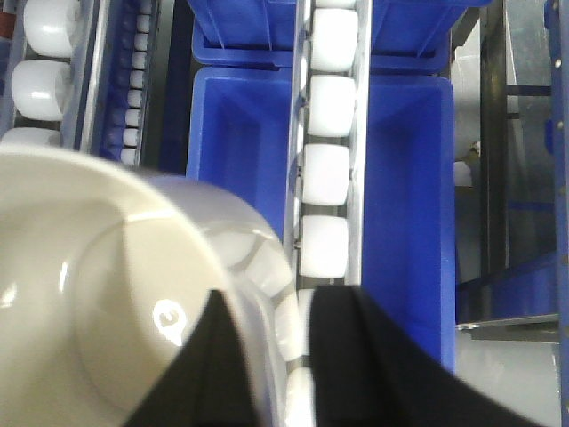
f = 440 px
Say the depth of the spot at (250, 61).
0.595 m
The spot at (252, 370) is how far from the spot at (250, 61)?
0.553 m
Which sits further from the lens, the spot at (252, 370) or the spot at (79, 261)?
the spot at (79, 261)
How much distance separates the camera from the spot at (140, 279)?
0.167 m
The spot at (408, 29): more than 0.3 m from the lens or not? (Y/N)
Y
